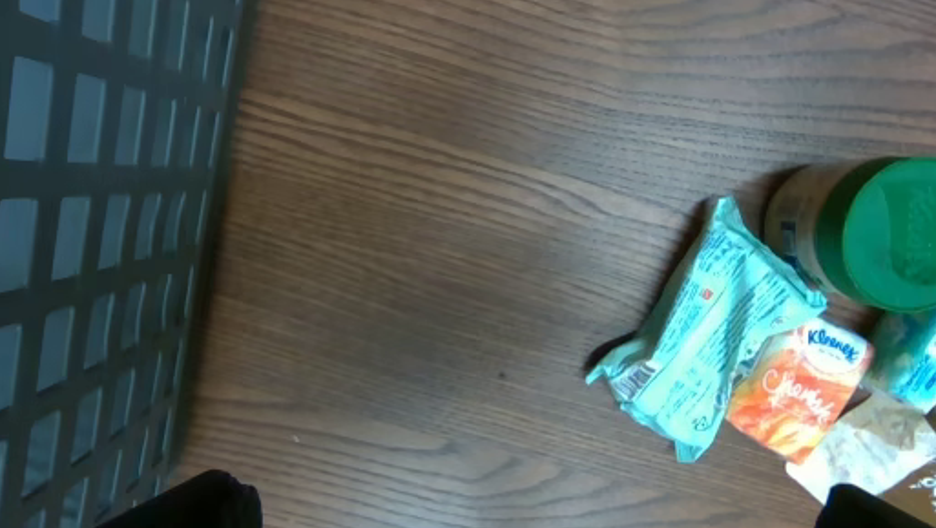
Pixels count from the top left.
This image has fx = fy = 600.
To slide the ribbed green lid toward the centre of the photo, which side of it should I push, left or right?
Answer:
Right.
When laying out callouts, which side of the ribbed green lid, right or left, is farther from the gripper?
Answer:
Right.
